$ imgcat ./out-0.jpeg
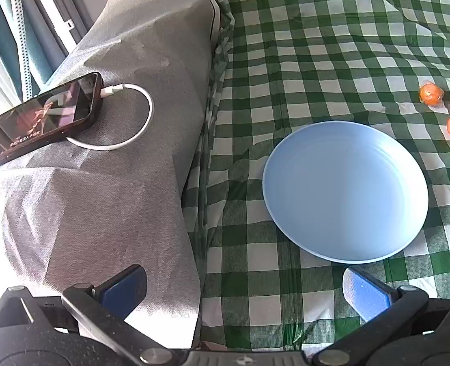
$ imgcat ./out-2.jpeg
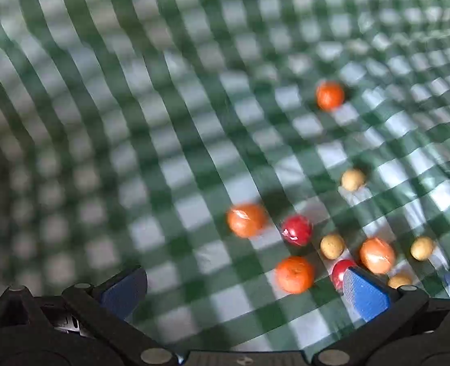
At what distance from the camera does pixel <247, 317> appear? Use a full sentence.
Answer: From the viewpoint of this photo, pixel <247, 317> is 27.1 cm away.
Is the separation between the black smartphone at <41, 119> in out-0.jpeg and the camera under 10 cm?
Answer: No
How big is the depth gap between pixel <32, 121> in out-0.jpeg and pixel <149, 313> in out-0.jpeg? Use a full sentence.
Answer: The depth gap between pixel <149, 313> in out-0.jpeg and the farther pixel <32, 121> in out-0.jpeg is 3.7 cm.
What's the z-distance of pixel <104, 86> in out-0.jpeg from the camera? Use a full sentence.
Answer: Pixel <104, 86> in out-0.jpeg appears at a camera distance of 28.2 cm.
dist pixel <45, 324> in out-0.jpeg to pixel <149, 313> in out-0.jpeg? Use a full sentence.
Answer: The distance from pixel <45, 324> in out-0.jpeg to pixel <149, 313> in out-0.jpeg is 16.5 cm.
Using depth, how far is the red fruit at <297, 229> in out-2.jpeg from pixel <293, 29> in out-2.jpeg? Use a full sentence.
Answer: The distance of the red fruit at <297, 229> in out-2.jpeg from pixel <293, 29> in out-2.jpeg is about 32.8 cm.
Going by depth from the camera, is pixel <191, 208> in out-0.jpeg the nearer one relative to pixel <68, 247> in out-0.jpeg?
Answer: No
